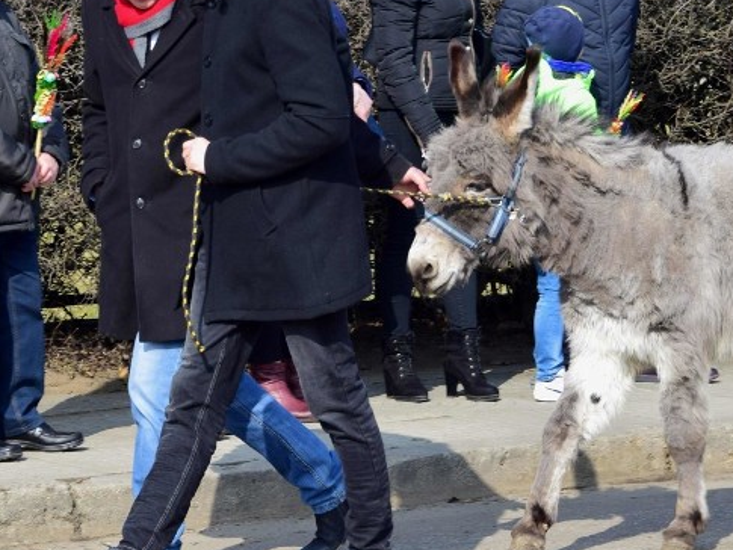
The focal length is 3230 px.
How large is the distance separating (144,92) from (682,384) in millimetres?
2237

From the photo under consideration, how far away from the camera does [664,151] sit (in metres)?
11.9

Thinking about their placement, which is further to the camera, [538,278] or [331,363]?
[538,278]

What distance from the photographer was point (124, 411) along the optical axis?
1605 centimetres

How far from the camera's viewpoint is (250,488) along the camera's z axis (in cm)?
1331

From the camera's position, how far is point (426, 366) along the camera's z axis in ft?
60.0

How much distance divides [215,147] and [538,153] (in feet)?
5.70

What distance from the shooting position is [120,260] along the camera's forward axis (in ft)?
35.8

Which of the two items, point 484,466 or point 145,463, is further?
point 484,466

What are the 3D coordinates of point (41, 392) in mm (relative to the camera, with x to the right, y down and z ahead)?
(-1455, 524, 14515)

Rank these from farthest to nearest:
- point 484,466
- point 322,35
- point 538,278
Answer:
point 538,278, point 484,466, point 322,35

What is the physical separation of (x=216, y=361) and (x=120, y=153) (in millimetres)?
971

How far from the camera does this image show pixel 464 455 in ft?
46.0

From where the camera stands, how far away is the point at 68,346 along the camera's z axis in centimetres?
1766

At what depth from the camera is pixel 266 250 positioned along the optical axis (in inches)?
396

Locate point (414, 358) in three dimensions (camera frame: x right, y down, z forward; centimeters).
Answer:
(27, 46, 1781)

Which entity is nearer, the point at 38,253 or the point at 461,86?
the point at 461,86

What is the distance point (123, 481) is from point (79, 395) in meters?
3.84

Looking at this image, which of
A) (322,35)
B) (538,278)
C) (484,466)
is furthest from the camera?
(538,278)

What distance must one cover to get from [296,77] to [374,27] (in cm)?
582

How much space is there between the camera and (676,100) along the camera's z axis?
18418 millimetres

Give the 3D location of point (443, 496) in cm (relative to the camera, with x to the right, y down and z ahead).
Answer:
(33, 95, 1393)

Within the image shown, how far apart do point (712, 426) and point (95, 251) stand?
366cm
